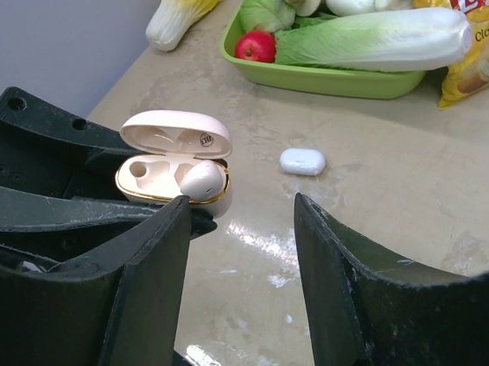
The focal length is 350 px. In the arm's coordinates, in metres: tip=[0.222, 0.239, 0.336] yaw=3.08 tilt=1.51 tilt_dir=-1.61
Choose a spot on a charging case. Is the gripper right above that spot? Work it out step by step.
Charging case: at (178, 139)
Where the gripper would land: (333, 330)
Offset right in the picture ~ -0.025 m
Offset up in the picture ~ 0.028 m
Picture right, in the arm's axes = (cos(yaw), sin(yaw)) = (cos(3.08), sin(3.08)) = (-0.998, 0.062)
Picture up, in the arm's axes = (-sin(yaw), cos(yaw)) = (-0.062, -0.998)
Move = offset right * picture right + offset up * picture up = -0.025 * (-0.998, 0.062) + 0.028 * (-0.062, -0.998) = (0.023, -0.029) m
Target = tip + move = (0.222, 0.239) + (0.023, -0.029) = (0.245, 0.210) m
Distance to move = sqrt(0.023**2 + (-0.029)**2) = 0.037 m
Lined up (within 0.02 m)? 0.037 >= 0.02, so no
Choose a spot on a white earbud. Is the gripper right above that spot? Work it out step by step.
White earbud: at (203, 181)
Where the gripper would land: (333, 330)
Offset right in the picture ~ -0.012 m
Offset up in the picture ~ 0.004 m
Picture right, in the arm's axes = (cos(yaw), sin(yaw)) = (cos(3.08), sin(3.08)) = (-0.998, 0.062)
Picture up, in the arm's axes = (-sin(yaw), cos(yaw)) = (-0.062, -0.998)
Move = offset right * picture right + offset up * picture up = -0.012 * (-0.998, 0.062) + 0.004 * (-0.062, -0.998) = (0.012, -0.005) m
Target = tip + move = (0.222, 0.239) + (0.012, -0.005) = (0.234, 0.234) m
Distance to move = sqrt(0.012**2 + (-0.005)**2) = 0.013 m
Lined up (within 0.02 m)? 0.013 < 0.02, so yes
